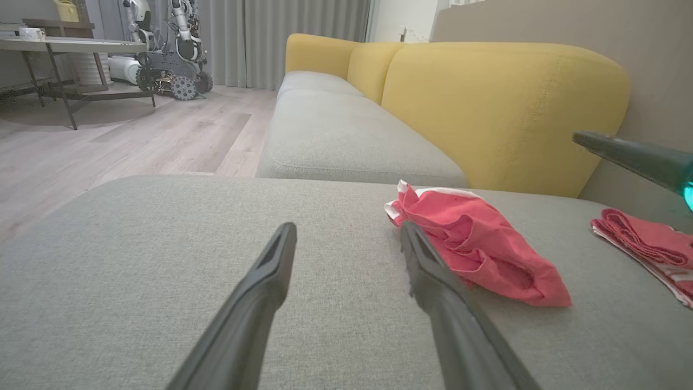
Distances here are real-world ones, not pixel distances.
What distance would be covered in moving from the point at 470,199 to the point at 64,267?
42.3cm

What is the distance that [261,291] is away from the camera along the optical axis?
7.3 cm

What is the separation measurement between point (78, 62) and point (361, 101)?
2.653m

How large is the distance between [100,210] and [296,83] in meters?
1.615

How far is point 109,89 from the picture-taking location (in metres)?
2.288

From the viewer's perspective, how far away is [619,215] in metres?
0.391

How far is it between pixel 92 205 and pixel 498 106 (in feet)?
2.775

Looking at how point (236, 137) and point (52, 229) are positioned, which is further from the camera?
point (236, 137)

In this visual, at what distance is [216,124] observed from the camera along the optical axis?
1862mm

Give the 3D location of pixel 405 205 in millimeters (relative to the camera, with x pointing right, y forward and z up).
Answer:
(64, 286, 3)

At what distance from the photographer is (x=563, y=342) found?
23.4 cm

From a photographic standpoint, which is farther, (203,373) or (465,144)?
(465,144)

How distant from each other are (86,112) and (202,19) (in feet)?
6.136

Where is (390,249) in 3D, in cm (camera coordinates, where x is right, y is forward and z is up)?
(5.2, 30.8, -4.9)

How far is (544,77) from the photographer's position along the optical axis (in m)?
0.580

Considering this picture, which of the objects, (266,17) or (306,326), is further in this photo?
(266,17)

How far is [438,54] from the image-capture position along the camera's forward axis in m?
1.011

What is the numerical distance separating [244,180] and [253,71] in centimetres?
335.7

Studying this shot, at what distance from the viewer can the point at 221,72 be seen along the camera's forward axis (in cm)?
315.0

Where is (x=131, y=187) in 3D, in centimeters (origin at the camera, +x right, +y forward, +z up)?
(-31.3, 37.9, 3.0)

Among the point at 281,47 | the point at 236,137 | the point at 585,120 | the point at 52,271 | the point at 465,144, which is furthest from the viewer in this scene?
the point at 281,47

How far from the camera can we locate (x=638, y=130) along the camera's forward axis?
2.035 ft

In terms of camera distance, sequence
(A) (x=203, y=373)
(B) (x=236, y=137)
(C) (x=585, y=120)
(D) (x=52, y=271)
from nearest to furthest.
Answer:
(A) (x=203, y=373) → (D) (x=52, y=271) → (C) (x=585, y=120) → (B) (x=236, y=137)
